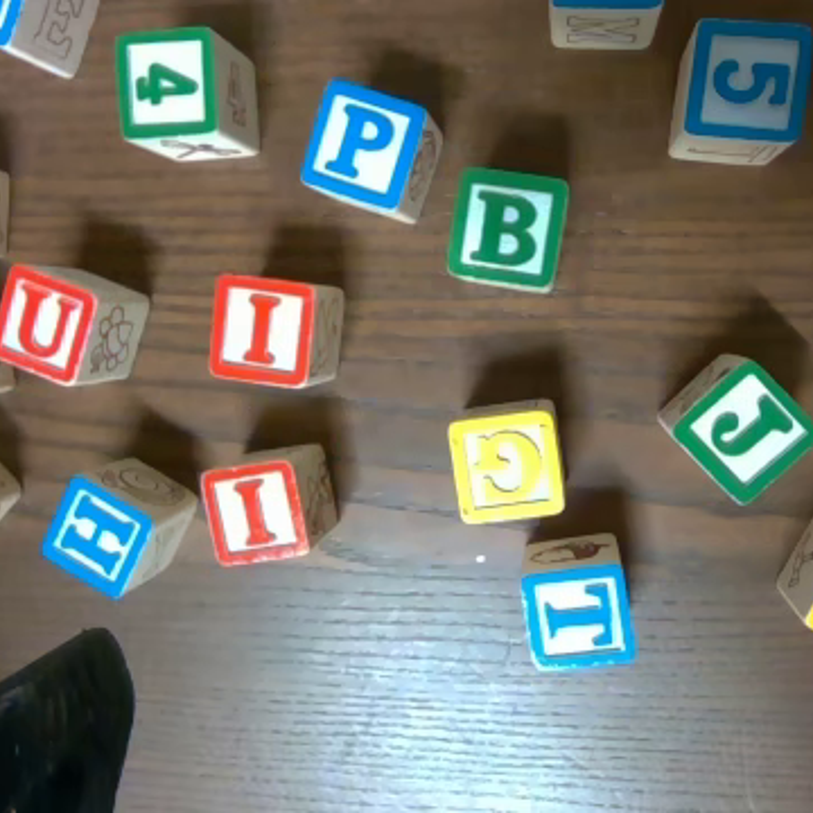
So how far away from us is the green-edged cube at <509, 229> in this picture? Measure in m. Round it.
Approximately 0.20 metres.
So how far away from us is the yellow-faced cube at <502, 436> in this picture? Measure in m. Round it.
Approximately 0.21 metres.
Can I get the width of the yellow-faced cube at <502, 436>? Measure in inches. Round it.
Looks like 1 inch.
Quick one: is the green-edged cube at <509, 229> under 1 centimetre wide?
No.
